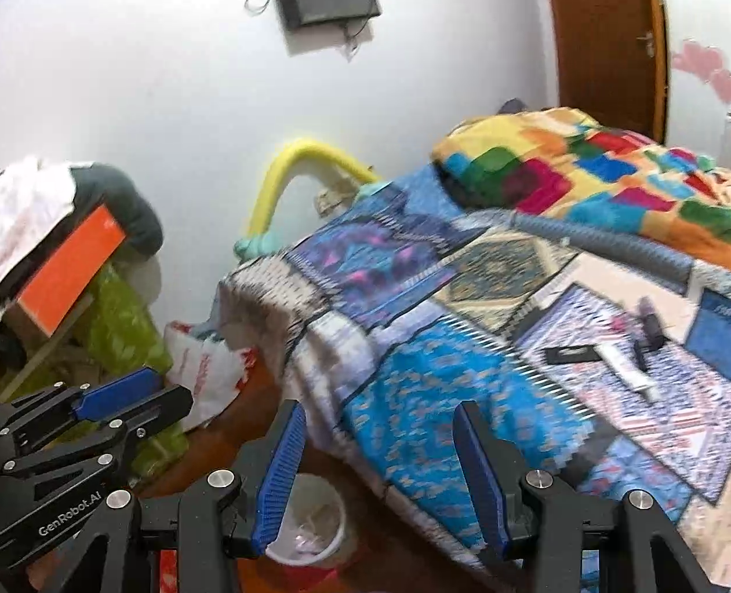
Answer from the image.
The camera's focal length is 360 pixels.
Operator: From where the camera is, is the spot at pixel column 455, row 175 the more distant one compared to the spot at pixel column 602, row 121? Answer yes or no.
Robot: no
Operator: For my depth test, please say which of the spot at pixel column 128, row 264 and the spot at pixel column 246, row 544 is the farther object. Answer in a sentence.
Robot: Of the spot at pixel column 128, row 264 and the spot at pixel column 246, row 544, the camera is farther from the spot at pixel column 128, row 264.
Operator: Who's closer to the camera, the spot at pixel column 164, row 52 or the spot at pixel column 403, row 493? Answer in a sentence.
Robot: The nearer to the camera, of the spot at pixel column 164, row 52 and the spot at pixel column 403, row 493, is the spot at pixel column 403, row 493.
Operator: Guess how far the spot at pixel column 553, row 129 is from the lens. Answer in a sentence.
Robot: Seen from the camera, the spot at pixel column 553, row 129 lies at a depth of 80.5 centimeters.
